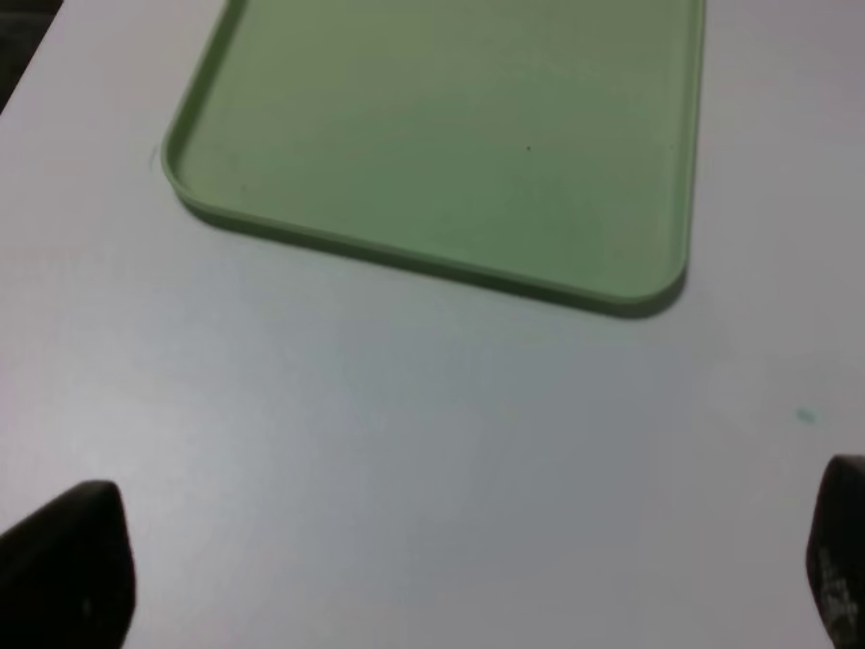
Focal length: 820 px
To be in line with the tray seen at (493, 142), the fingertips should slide 29 millimeters to the right.
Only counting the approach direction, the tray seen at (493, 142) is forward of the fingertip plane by 356 millimeters.
